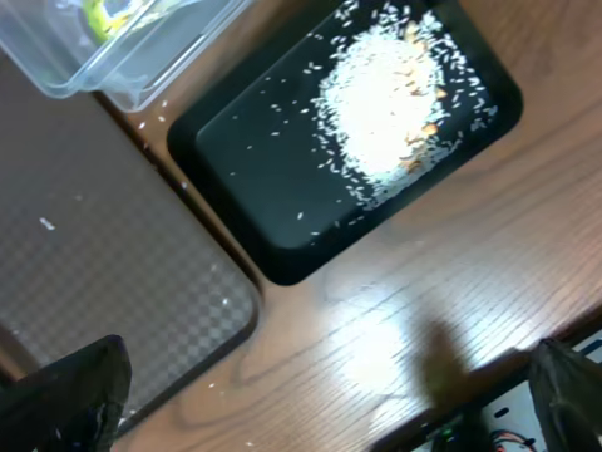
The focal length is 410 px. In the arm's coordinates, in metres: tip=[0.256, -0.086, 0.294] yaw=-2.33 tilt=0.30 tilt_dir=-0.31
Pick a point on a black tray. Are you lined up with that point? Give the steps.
Black tray: at (262, 182)
Spot straight below the gripper: (369, 211)
Error right in the picture ~ -0.105 m
Error up in the picture ~ 0.027 m
Picture right, in the arm's axes = (cos(yaw), sin(yaw)) = (cos(-2.33), sin(-2.33)) = (-0.688, -0.725)
Picture up, in the arm's axes = (-sin(yaw), cos(yaw)) = (0.725, -0.688)
Move = error right * picture right + error up * picture up = -0.105 * (-0.688, -0.725) + 0.027 * (0.725, -0.688) = (0.092, 0.058) m
Target = tip + move = (0.256, -0.086) + (0.092, 0.058) = (0.348, -0.028) m
Length of the move = sqrt(0.092**2 + 0.058**2) = 0.109 m
Lined up (within 0.02 m)? 0.109 >= 0.02, so no
